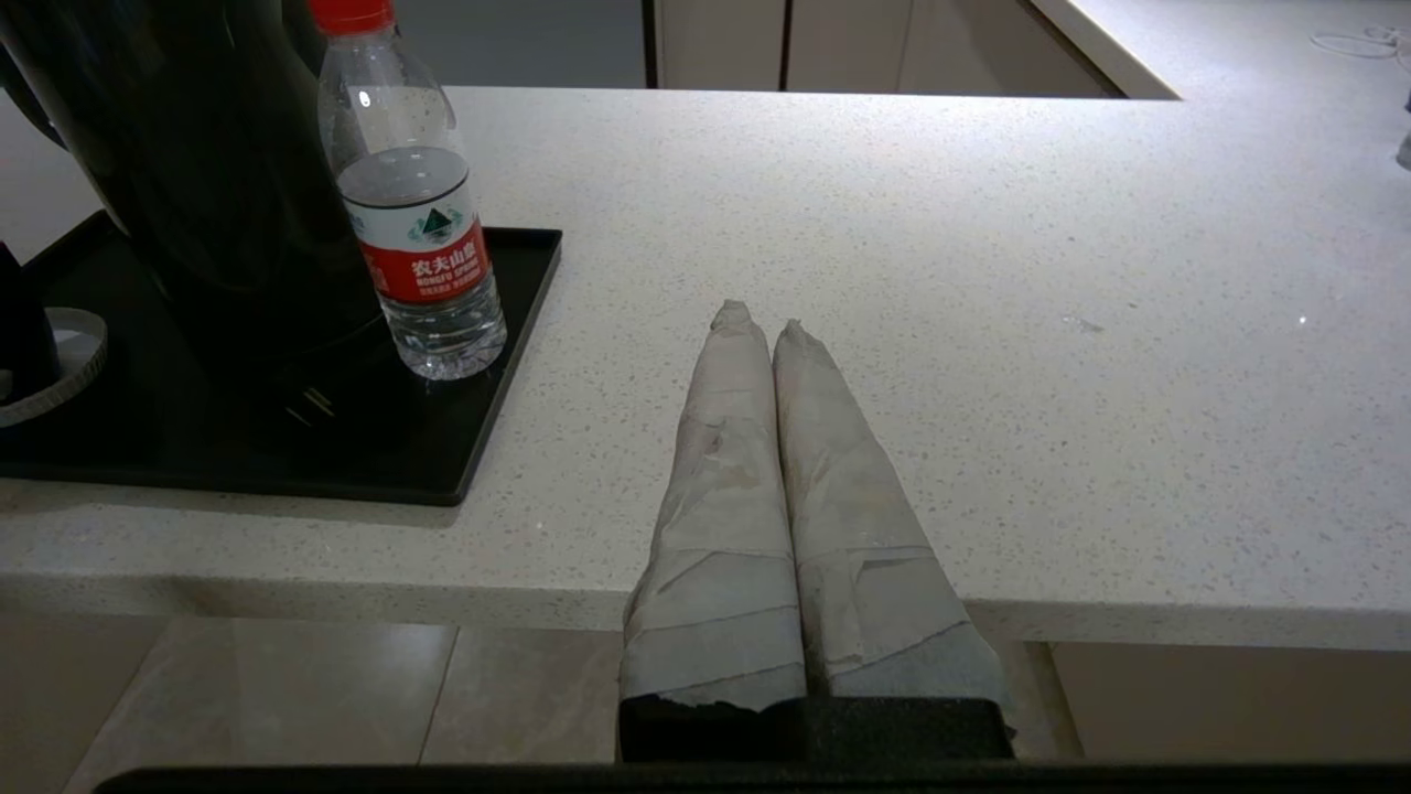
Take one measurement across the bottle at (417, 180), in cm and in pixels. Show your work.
Real size: about 6.2 cm
Edges: (344, 200), (467, 167)
Size in pixels = sqrt((467 - 344)^2 + (200 - 167)^2) = 127 px
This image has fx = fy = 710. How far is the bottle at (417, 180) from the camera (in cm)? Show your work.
Depth = focal length * real size / size in pixels = 710 * 6.2 / 127 = 34.7 cm
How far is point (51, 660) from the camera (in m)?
1.020
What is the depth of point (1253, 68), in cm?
79.6
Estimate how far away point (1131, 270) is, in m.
0.516
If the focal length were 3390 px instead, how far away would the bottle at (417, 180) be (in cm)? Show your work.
Depth = focal length * real size / size in pixels = 3390 * 6.2 / 127 = 165.5 cm
